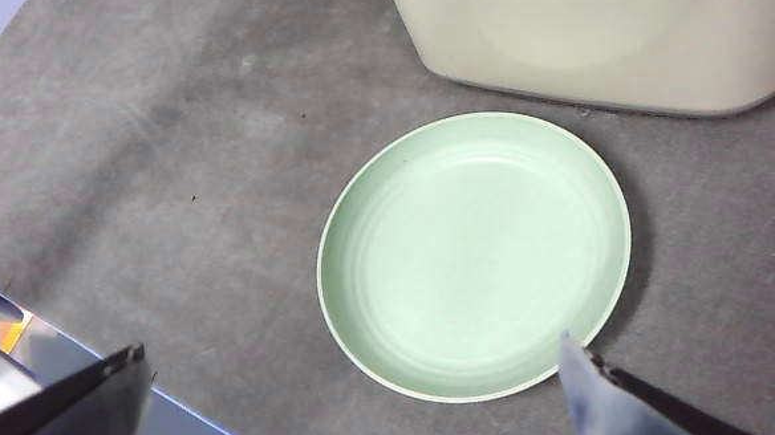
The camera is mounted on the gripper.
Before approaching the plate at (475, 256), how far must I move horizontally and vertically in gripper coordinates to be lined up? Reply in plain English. To center the plate at (475, 256) on the tool axis, the gripper moves 7.5 centimeters right and 7.5 centimeters down.
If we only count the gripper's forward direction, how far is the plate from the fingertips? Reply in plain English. The gripper's remaining advance to be level with the plate is 24.2 centimeters.
